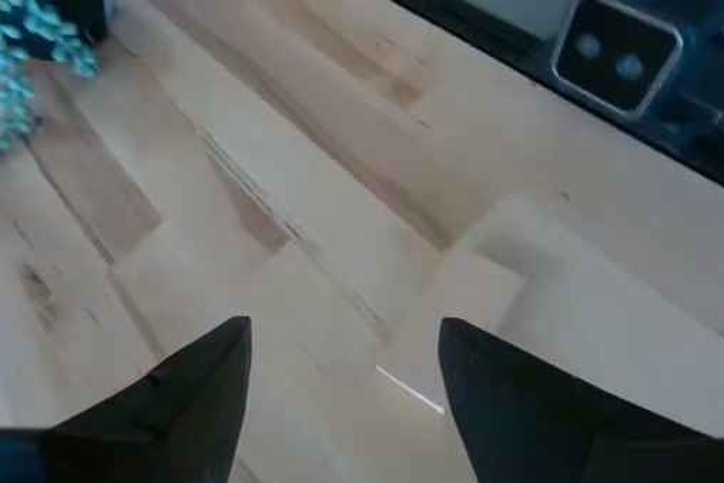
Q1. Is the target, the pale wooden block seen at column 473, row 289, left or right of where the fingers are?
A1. Right.

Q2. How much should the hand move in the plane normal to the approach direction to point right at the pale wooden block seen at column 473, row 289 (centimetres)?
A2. Right 5.7 cm / down 2.1 cm.

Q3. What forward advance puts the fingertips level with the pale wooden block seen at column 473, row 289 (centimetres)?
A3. 7.9 cm.

